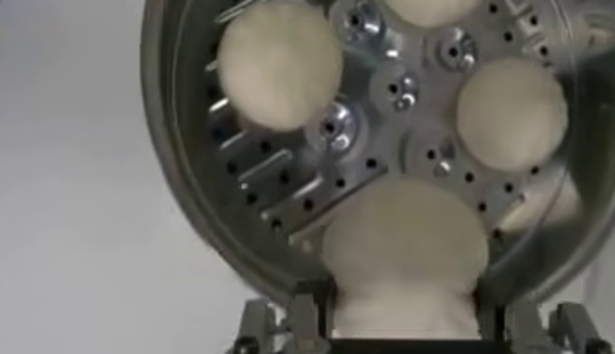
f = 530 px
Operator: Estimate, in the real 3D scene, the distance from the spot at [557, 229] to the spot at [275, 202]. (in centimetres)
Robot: 18.3 centimetres
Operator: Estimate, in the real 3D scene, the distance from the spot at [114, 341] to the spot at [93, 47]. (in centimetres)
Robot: 25.2 centimetres
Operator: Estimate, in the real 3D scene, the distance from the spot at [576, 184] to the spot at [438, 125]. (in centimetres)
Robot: 10.0 centimetres
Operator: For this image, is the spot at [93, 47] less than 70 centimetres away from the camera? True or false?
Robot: true
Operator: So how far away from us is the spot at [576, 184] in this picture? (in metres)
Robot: 0.334 metres
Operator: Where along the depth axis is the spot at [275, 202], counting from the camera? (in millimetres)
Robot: 347 millimetres
